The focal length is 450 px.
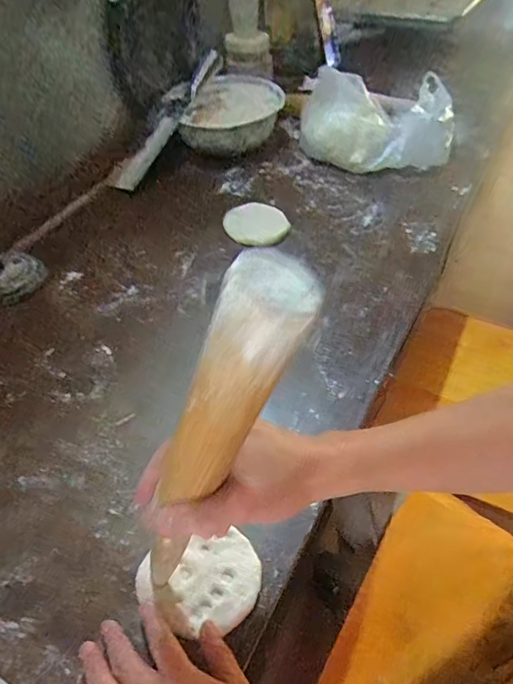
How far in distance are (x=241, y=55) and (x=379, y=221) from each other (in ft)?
1.939

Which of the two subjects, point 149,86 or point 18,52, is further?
point 149,86

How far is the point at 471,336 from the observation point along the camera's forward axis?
2.811ft

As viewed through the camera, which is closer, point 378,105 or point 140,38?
point 140,38

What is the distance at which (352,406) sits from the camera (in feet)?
1.748

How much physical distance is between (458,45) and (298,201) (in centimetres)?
88.0

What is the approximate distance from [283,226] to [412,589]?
589 millimetres

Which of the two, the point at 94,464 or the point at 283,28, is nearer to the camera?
the point at 94,464

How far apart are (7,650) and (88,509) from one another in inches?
5.39

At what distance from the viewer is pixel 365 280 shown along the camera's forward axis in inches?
27.93

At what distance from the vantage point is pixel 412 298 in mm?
677

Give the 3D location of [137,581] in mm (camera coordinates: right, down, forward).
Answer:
(-107, 220, 377)

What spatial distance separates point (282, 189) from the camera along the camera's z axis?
0.892 meters

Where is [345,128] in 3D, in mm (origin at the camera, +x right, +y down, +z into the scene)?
(174, -365, 945)

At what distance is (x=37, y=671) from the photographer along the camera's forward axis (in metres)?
0.331

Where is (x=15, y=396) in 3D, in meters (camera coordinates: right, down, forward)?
(-0.281, 0.076, 0.558)

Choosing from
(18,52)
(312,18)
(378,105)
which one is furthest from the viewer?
(312,18)

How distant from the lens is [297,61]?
1.334m

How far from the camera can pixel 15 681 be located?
1.073 ft

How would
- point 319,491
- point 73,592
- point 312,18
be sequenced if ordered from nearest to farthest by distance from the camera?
1. point 319,491
2. point 73,592
3. point 312,18

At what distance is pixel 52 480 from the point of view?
0.467 metres

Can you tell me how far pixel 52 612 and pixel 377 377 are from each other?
43.3 cm

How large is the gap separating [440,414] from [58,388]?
17.53 inches
